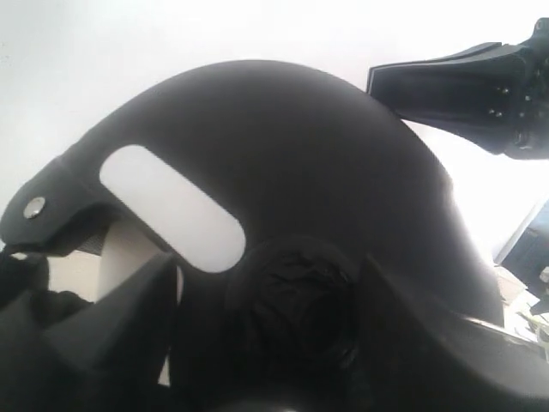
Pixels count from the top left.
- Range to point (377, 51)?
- 77.3 centimetres
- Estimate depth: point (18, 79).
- 48.0 centimetres
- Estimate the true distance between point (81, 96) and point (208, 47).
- 17.7 centimetres
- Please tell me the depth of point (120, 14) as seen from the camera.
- 49.9 centimetres
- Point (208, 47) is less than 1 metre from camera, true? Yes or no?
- yes
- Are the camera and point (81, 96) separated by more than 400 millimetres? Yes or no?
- yes
